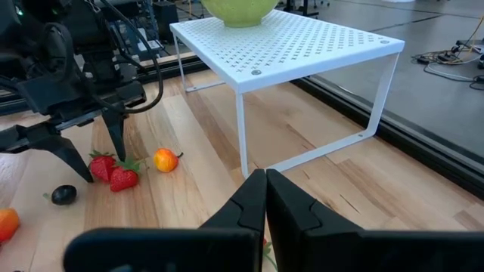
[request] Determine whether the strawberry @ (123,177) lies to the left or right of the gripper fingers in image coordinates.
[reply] Left.
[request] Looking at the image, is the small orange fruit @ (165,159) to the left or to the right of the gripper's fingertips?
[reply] Left.
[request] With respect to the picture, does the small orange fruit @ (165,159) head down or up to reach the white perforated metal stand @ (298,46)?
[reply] Up.
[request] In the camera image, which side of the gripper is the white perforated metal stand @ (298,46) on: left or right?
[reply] Right.
